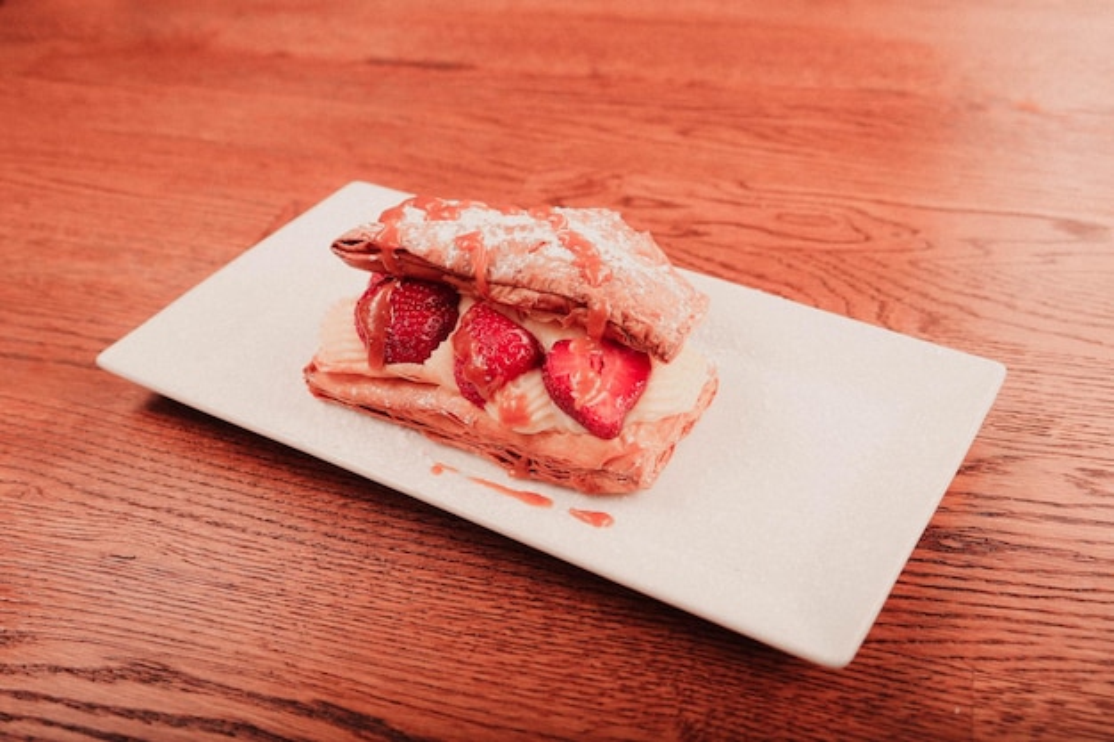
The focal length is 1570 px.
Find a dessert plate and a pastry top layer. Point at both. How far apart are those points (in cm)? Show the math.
Dessert plate: pixel (725, 497), depth: about 50.1 cm
Pastry top layer: pixel (540, 264), depth: about 50.4 cm
Offset in the image plane: about 9.5 cm
Depth offset = 50.4 - 50.1 = 0.3 cm
Distance = sqrt(offset in the image plane^2 + depth offset^2) = sqrt(9.5^2 + 0.3^2) = 9.5 cm
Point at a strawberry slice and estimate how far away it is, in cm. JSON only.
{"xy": [595, 381], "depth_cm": 50.0}
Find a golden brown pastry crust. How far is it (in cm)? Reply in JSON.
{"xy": [511, 445], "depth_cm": 51.2}
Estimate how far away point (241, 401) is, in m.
0.54
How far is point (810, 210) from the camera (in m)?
0.67
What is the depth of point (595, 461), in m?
0.50
